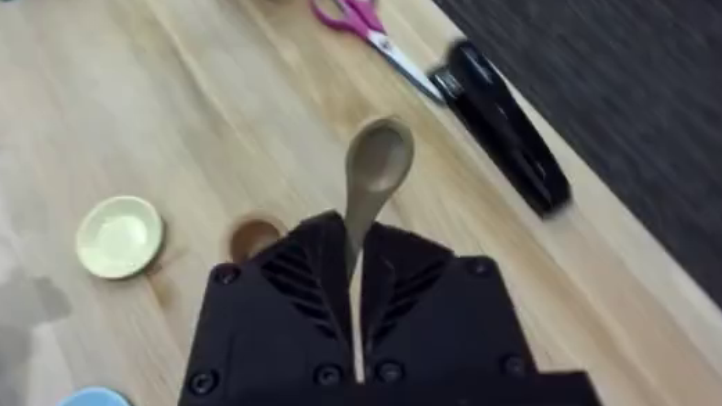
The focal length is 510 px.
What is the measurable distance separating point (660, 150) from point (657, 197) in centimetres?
14.3

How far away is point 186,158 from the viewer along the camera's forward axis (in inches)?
19.88

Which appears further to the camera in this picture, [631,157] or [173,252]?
[631,157]

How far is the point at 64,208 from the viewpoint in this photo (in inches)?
19.32

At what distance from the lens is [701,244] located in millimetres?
1310

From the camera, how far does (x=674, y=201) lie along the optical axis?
135.2cm

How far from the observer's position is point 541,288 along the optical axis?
452 millimetres

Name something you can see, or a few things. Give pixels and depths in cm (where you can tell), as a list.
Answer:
- container (252, 236): 43.5 cm
- wooden spoon (376, 169)

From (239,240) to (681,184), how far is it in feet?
4.395

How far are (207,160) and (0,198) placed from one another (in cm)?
20.8

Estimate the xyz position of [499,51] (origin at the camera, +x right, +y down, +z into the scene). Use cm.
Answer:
(41.9, -45.9, 153.0)

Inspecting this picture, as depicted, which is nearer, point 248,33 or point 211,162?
point 211,162

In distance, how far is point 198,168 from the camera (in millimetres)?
501

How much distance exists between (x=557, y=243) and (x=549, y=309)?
6.1 cm

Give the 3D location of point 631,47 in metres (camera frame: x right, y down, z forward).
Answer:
(0.814, -0.470, 1.531)

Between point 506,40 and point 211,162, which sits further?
point 506,40

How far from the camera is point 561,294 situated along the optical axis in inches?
17.71

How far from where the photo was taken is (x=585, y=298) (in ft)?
1.469
